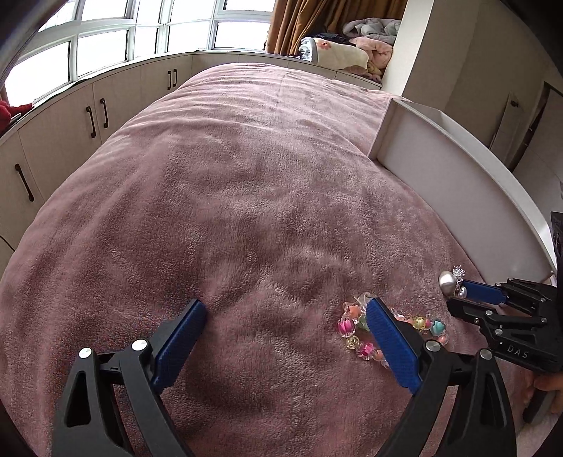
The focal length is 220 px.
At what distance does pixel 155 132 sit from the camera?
0.196 metres

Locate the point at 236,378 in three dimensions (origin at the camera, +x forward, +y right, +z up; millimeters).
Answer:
(90, -23, -67)

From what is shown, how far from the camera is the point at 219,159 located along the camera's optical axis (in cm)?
18.0

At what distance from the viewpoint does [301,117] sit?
28.1 centimetres

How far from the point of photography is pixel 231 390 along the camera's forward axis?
0.085 m

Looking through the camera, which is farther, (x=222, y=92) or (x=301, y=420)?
(x=222, y=92)

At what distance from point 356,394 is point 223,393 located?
70 mm

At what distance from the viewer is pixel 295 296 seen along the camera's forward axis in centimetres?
12.5

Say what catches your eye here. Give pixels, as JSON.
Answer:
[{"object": "bracelet", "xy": [347, 325]}]

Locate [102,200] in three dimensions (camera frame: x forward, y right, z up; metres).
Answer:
(0.125, -0.145, 0.034)

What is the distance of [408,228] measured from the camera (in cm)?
18.3

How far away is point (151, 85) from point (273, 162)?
3.733ft

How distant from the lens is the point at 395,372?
2.78 inches

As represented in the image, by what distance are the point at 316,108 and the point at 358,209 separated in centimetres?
27.0

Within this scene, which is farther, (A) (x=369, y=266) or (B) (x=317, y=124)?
(B) (x=317, y=124)

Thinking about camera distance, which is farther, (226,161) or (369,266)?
(226,161)

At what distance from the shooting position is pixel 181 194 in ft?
0.481

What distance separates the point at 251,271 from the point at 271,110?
26.0 cm
